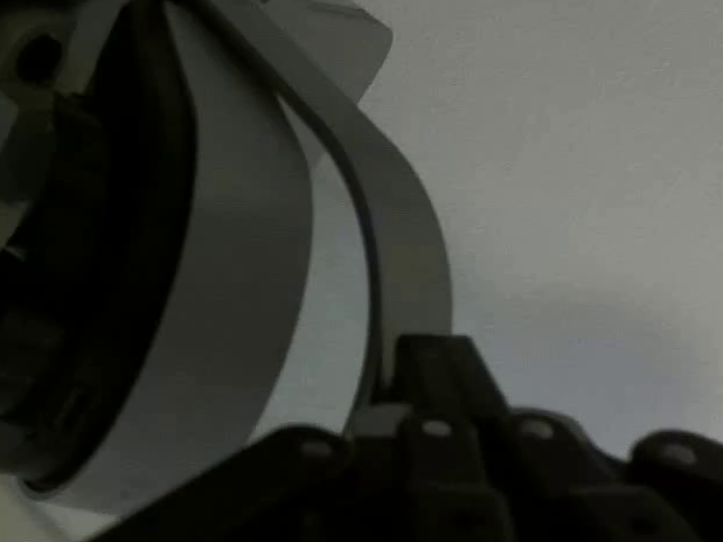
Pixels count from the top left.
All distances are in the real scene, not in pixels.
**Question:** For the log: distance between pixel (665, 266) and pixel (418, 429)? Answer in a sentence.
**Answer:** Pixel (665, 266) and pixel (418, 429) are 0.615 metres apart.

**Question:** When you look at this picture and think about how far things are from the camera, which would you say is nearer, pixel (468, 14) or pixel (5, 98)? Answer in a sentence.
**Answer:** Looking at pixel (468, 14) and pixel (5, 98), what sits nearer the lens is pixel (5, 98).

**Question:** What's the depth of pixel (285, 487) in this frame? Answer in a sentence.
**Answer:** Looking through the camera, pixel (285, 487) is about 0.110 metres away.

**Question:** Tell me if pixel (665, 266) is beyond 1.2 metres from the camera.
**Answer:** nope

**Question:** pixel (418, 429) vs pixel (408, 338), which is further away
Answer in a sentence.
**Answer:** From the camera's viewpoint, the farther of pixel (418, 429) and pixel (408, 338) is pixel (408, 338).

